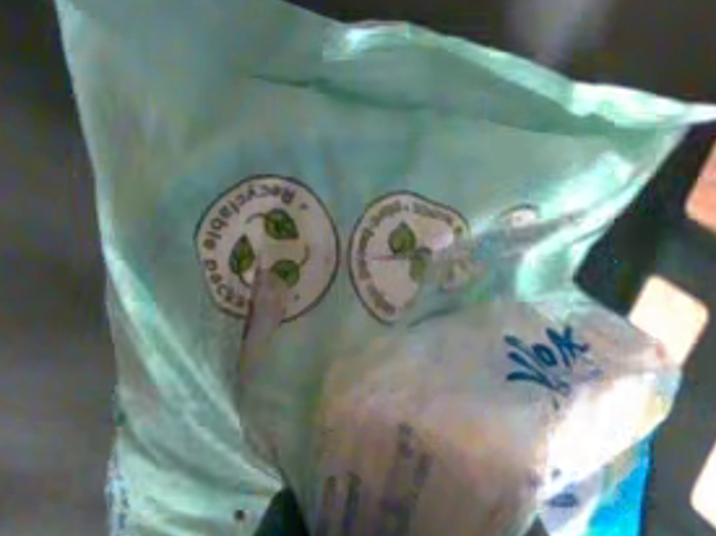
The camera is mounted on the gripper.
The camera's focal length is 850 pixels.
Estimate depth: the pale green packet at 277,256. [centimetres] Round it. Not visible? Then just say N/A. ~10 centimeters
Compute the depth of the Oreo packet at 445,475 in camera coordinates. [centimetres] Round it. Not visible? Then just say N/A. N/A
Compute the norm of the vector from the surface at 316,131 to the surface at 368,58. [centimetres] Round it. ~1 centimeter
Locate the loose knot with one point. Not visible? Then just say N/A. N/A
